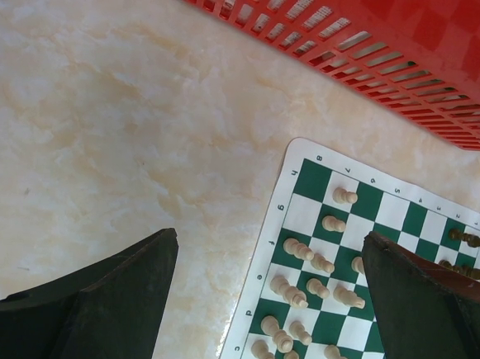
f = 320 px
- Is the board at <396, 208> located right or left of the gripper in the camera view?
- Right.
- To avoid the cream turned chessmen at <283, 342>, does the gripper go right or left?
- Left.
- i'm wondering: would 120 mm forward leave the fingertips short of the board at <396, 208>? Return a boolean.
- True
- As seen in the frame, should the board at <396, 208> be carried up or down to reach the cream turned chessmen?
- Down.
